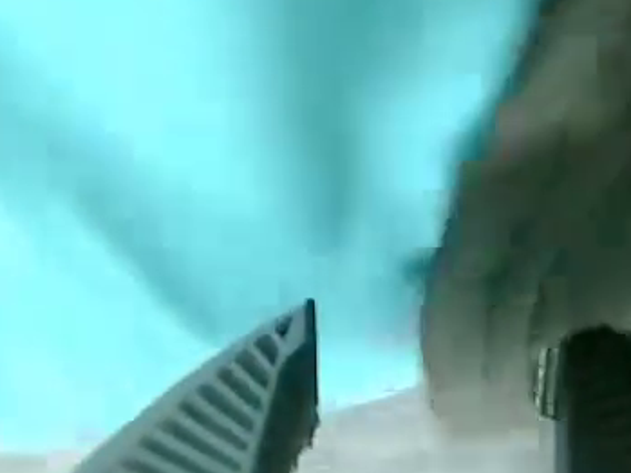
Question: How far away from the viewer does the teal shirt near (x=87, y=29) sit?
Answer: about 11.2 cm

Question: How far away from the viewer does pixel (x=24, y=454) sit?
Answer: about 19.1 cm

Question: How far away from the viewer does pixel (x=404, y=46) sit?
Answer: about 11.8 cm

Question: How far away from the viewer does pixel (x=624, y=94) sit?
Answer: about 11.9 cm

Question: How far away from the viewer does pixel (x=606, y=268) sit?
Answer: about 12.4 cm

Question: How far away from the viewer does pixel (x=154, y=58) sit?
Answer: about 11.6 cm

